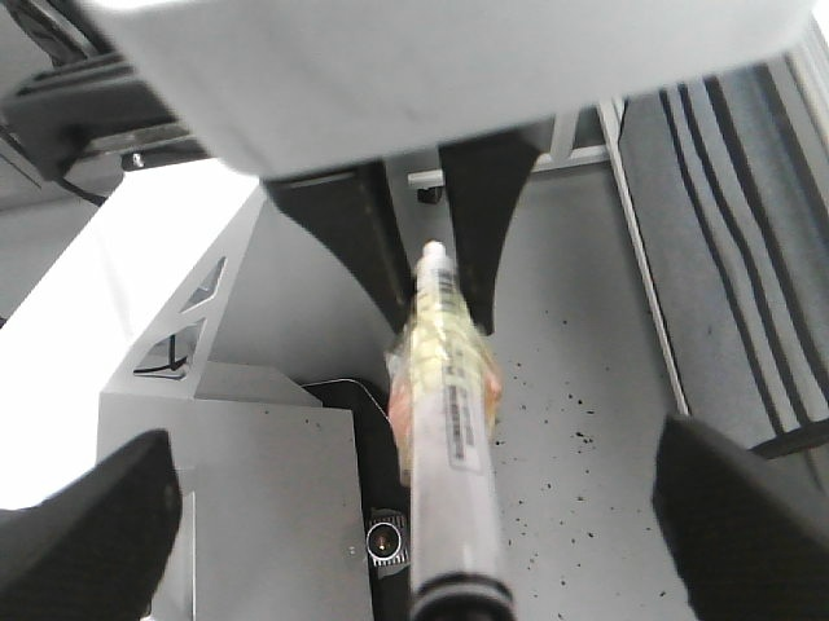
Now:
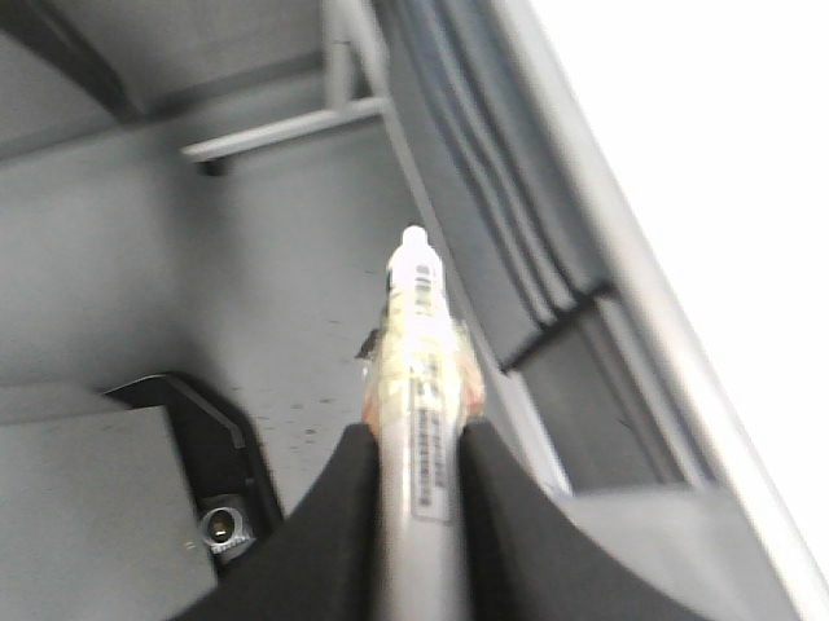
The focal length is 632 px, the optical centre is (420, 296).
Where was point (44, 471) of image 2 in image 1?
[252, 451]
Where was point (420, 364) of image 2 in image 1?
moved
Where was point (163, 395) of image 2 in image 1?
[352, 399]
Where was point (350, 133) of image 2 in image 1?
[568, 179]
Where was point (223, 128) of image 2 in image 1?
hidden
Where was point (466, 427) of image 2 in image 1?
on the gripper
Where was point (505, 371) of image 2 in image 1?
hidden
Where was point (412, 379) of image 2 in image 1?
moved
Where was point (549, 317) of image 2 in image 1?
[793, 423]
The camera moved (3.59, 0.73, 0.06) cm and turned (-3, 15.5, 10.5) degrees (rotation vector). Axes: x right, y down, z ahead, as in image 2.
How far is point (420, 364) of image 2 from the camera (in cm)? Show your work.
Same point in image 1: it moved, so can't triangulate
Estimated depth ≈ 11.9 cm
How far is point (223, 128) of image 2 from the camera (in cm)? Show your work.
Same point in image 1: hidden, so can't triangulate
Estimated depth ≈ 123.1 cm
